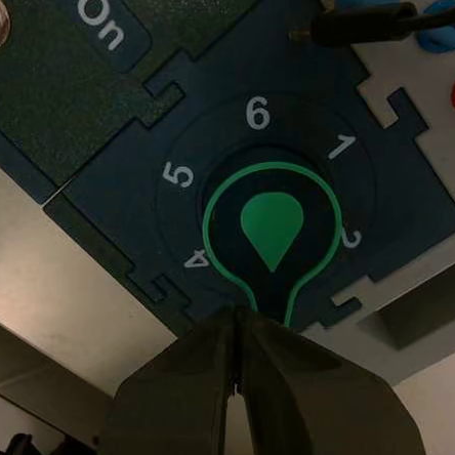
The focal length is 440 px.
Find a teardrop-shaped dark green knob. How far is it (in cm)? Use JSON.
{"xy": [274, 231], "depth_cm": 12.9}
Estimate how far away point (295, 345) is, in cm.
10.2
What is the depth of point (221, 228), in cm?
12.9
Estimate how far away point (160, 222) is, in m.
0.153
